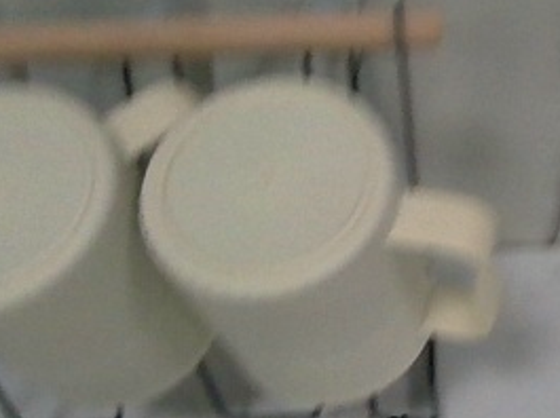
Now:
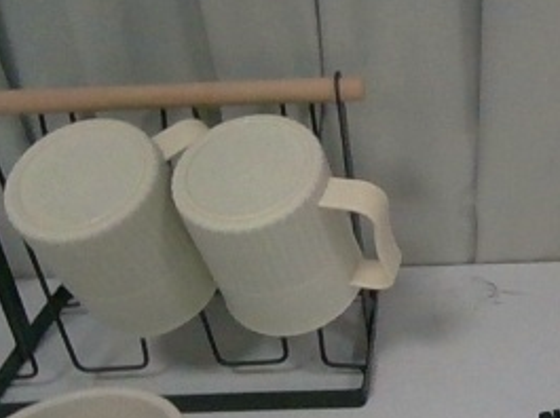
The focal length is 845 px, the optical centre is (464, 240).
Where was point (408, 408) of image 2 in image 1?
out of view
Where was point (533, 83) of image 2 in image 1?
out of view
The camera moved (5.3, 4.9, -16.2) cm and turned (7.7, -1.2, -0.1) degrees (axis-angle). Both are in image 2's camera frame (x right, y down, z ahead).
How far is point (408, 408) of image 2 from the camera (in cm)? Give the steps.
In image 1: out of view, so can't triangulate
Depth by eye ≈ 49.1 cm
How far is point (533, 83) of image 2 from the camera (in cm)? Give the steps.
In image 1: out of view, so can't triangulate
Depth by eye ≈ 52.0 cm
